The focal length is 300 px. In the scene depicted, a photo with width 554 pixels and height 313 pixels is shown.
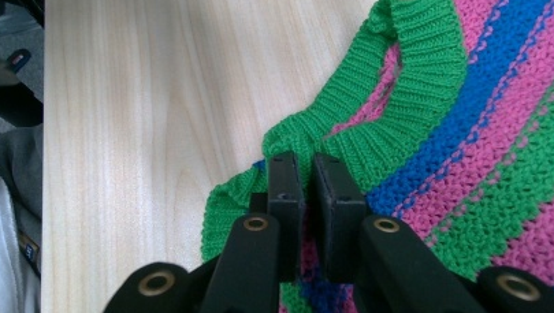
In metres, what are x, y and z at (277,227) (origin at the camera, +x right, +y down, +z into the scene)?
(0.000, 0.016, 0.068)

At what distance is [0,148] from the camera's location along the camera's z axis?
257 millimetres

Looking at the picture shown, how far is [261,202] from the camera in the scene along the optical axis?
0.294 ft

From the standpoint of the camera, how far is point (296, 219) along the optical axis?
0.248 feet

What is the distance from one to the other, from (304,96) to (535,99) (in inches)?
3.30

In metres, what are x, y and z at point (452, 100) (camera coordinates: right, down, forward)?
(0.059, -0.019, 0.101)

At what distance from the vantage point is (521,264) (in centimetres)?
8.4

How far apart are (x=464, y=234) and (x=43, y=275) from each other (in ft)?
0.534

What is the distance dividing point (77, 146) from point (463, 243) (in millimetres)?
166

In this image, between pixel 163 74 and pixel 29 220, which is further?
pixel 29 220

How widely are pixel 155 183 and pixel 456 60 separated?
0.428 feet

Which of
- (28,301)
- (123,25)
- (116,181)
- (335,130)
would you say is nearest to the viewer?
(335,130)

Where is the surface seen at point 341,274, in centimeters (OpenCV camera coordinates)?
(1.7, 3.1, 7.8)

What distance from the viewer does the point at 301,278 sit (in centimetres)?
9.5

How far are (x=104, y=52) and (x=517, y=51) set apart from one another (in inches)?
7.39

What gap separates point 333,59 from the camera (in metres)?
0.145

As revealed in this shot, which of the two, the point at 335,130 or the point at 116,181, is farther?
the point at 116,181

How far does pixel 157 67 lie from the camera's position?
0.153 m

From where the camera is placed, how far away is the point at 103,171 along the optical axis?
0.138m

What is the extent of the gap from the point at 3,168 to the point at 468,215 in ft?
1.093

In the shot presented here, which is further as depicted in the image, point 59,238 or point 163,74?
point 163,74

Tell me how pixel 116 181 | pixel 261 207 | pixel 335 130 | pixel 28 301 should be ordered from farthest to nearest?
pixel 28 301, pixel 116 181, pixel 335 130, pixel 261 207

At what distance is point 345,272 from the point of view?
0.078 m
